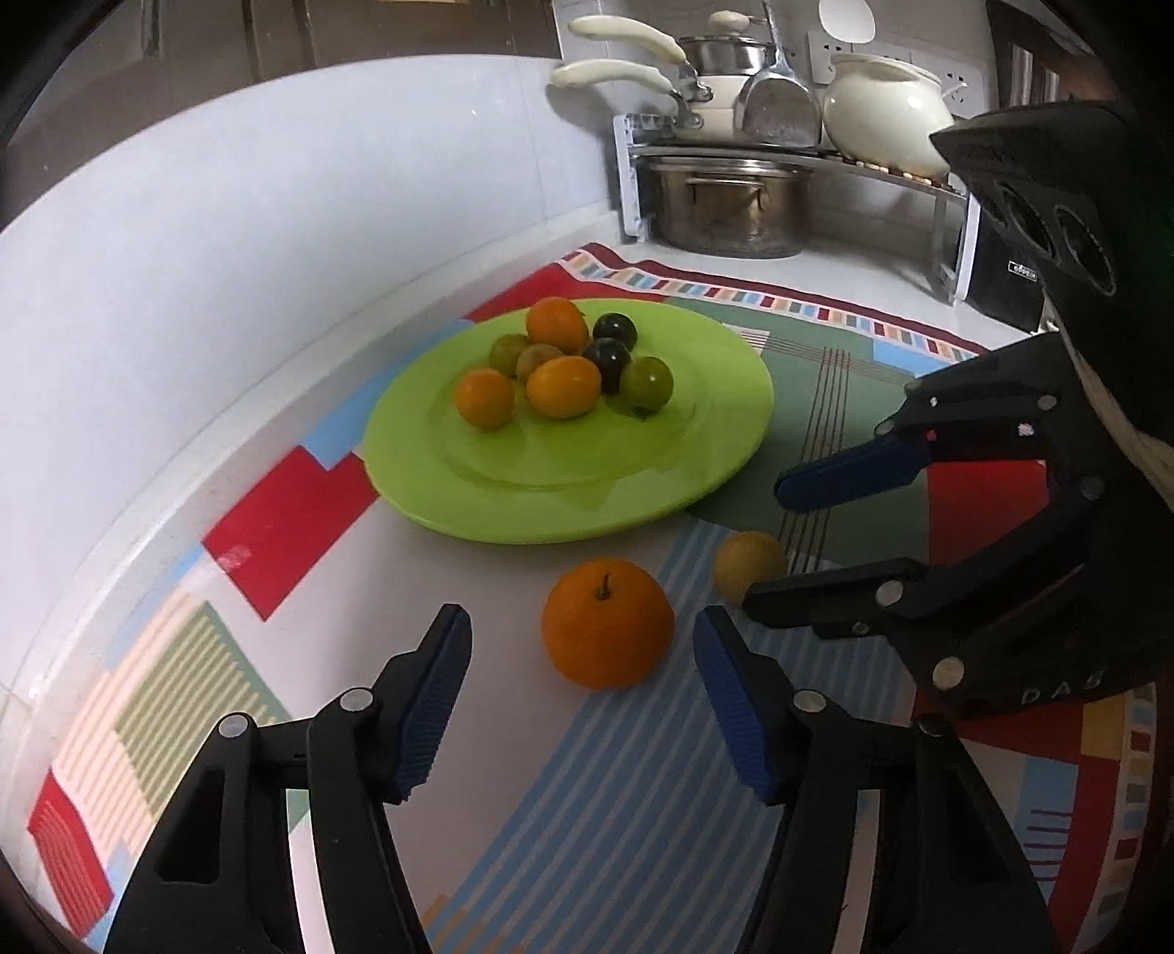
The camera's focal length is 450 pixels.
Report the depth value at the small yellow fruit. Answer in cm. 13.8 centimeters from the camera.
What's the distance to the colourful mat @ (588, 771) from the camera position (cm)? 11.7 centimeters from the camera.
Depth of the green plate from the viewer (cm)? Close to 18.4 centimeters.
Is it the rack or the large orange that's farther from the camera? The rack, I'd say.
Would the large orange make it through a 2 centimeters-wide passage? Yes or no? No
